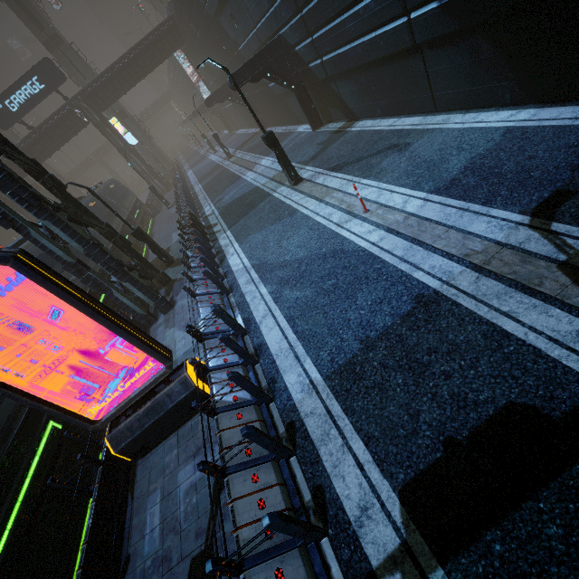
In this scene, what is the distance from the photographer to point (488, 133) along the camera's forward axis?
26.2 feet

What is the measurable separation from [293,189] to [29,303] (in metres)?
11.1

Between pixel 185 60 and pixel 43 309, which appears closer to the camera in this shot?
pixel 43 309

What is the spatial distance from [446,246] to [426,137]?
5.71m

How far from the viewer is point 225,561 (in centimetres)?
334

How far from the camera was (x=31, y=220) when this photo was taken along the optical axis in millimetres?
33062

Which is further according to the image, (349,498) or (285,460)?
(285,460)

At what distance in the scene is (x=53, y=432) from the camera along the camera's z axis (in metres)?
7.23

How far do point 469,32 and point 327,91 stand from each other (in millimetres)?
8912

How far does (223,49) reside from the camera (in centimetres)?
2409

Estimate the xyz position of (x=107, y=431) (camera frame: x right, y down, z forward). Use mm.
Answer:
(-4260, 3330, 6766)

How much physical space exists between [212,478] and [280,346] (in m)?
2.94

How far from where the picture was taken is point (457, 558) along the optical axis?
3182mm

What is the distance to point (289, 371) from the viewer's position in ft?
20.6

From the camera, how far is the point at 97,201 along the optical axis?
22.4 metres

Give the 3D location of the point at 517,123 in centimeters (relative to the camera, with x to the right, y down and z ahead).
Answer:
(597, -435, 759)

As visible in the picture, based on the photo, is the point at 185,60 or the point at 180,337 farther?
the point at 185,60

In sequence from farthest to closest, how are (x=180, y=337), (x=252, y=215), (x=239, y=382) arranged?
(x=252, y=215), (x=180, y=337), (x=239, y=382)

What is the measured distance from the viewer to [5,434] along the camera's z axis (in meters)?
6.98

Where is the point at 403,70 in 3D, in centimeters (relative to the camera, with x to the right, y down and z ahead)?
(412, -790, 1043)

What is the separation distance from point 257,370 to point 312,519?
10.4ft

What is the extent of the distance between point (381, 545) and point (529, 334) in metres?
3.51

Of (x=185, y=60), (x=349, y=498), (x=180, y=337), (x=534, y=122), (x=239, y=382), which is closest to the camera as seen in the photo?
(x=349, y=498)
